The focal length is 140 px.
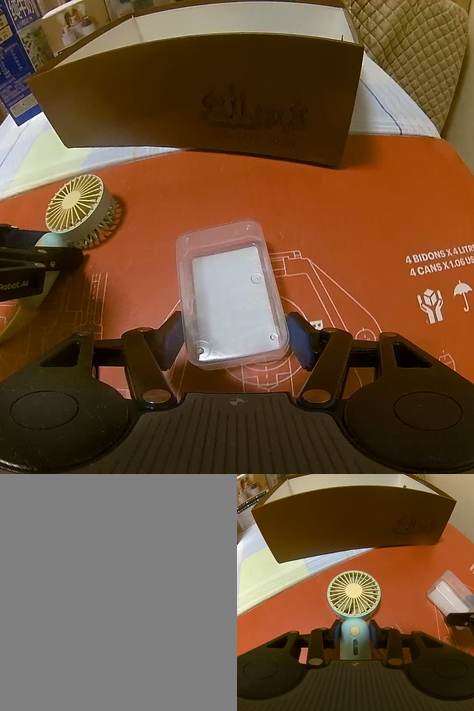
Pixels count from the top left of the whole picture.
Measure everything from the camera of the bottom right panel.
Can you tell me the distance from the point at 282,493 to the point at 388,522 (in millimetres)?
264

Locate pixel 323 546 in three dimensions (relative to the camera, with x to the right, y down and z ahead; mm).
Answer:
(-53, -77, 212)

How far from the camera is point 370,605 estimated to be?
153 mm

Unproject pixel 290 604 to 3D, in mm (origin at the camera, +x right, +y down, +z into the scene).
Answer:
(-95, 18, 184)

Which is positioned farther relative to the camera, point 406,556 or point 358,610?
point 406,556

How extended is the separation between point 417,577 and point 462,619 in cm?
10.4

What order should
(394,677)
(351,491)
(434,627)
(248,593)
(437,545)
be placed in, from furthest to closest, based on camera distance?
(437,545) > (248,593) > (434,627) > (351,491) > (394,677)

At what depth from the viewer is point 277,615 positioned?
174 mm

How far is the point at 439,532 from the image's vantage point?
0.224 m

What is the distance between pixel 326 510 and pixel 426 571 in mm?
191

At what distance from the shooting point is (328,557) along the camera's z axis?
226mm

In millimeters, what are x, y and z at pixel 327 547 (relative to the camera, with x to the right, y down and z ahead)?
(-48, -75, 218)

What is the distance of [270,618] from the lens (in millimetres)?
171

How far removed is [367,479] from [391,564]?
295mm

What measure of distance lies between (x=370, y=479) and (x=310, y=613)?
1.296ft

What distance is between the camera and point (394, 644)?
79 mm

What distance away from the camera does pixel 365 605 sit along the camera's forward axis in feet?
0.496

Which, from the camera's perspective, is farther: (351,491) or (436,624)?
(436,624)

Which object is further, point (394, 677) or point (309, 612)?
point (309, 612)

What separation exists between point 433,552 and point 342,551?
189 millimetres

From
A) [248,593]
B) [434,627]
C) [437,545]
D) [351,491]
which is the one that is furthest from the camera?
[437,545]

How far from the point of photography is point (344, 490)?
0.440 feet

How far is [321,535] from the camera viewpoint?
0.193 meters
